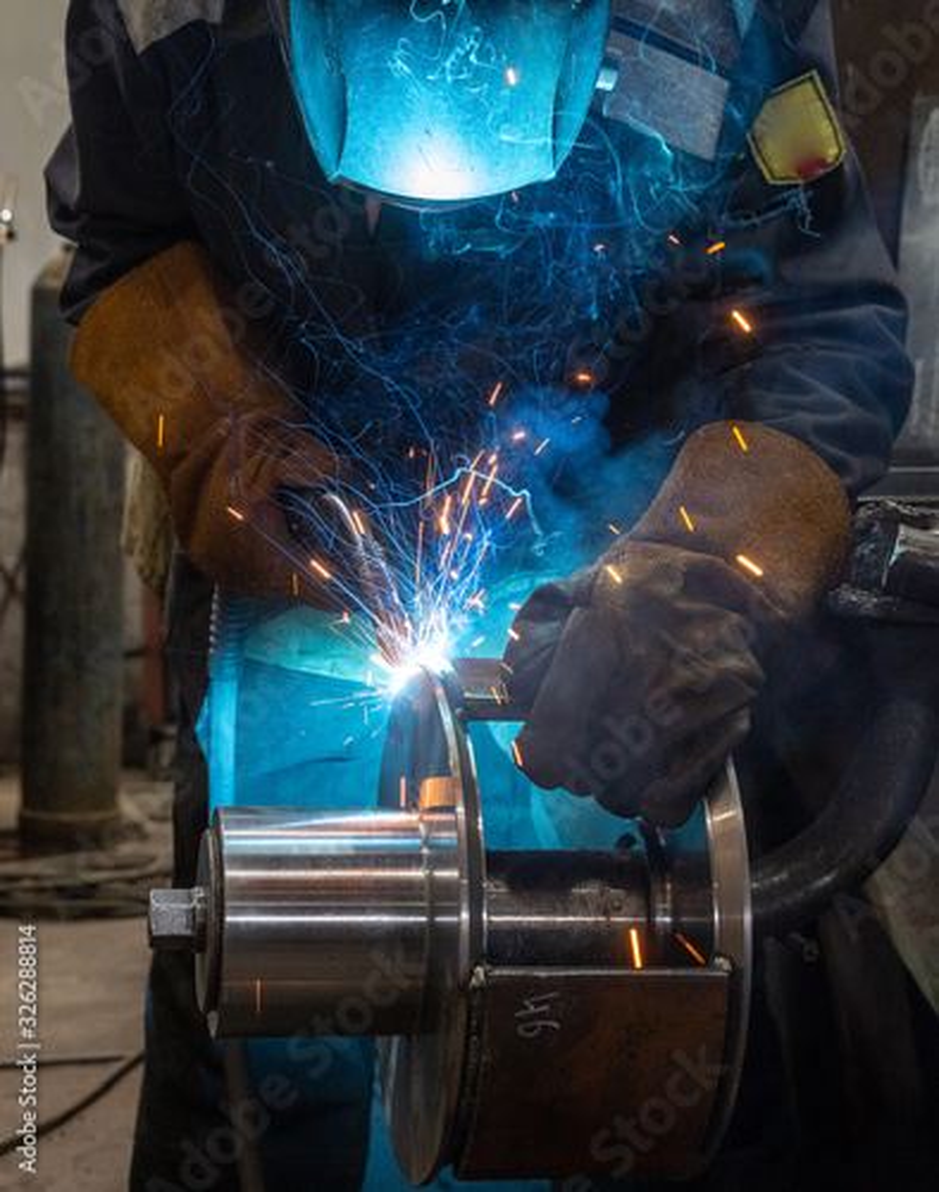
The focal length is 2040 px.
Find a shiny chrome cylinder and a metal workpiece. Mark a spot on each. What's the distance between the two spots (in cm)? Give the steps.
Shiny chrome cylinder: pixel (325, 919), depth ≈ 115.8 cm
Metal workpiece: pixel (484, 957), depth ≈ 113.3 cm
Gap across the image ≈ 9.2 cm
Depth gap = 115.8 − 113.3 = 2.5 cm
Straight-line distance = √(gap across the image² + depth gap²) = √(9.2² + 2.5²) = 9.5 cm
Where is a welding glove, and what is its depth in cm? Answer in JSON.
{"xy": [678, 623], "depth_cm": 116.8}
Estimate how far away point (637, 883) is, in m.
1.185
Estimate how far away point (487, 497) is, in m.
1.565
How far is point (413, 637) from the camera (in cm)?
158.1
